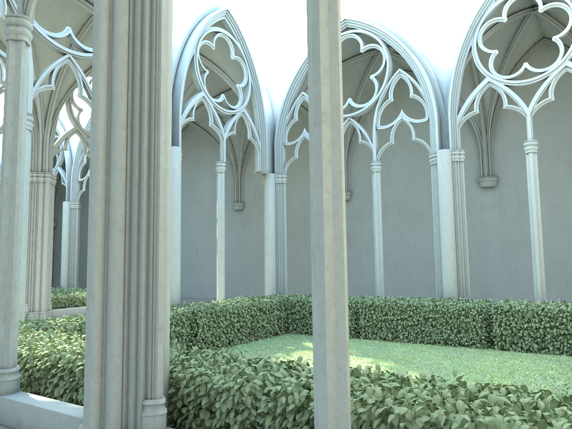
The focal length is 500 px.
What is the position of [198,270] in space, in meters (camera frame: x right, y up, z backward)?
(-3.58, -2.28, -20.29)

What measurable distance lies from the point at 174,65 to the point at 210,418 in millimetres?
8620

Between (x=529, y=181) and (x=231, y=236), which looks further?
(x=231, y=236)

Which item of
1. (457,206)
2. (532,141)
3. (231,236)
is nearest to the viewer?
(532,141)

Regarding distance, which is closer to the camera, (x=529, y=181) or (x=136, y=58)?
(x=136, y=58)

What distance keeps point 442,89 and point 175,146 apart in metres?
6.07

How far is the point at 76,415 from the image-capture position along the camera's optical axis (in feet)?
12.1

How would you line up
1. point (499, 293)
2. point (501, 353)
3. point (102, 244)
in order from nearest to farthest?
point (102, 244) → point (501, 353) → point (499, 293)

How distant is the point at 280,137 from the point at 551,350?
7989 mm

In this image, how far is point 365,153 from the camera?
1649 centimetres

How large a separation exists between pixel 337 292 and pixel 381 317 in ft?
26.1

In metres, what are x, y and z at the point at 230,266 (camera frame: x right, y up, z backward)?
(-2.15, -2.02, -19.35)

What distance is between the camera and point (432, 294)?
49.0 feet

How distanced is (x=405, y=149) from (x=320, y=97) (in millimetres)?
13602

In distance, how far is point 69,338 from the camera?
5.67 meters

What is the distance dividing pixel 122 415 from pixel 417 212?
13200 millimetres

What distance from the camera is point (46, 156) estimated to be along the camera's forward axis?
1264cm

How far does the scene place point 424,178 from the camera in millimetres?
15321

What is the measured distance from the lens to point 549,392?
2751 mm

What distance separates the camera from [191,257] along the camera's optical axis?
20.6 m

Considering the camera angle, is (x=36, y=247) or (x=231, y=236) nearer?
(x=36, y=247)

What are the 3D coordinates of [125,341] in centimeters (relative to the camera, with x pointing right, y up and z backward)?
(-108, -85, -334)

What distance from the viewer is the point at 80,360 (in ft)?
14.2
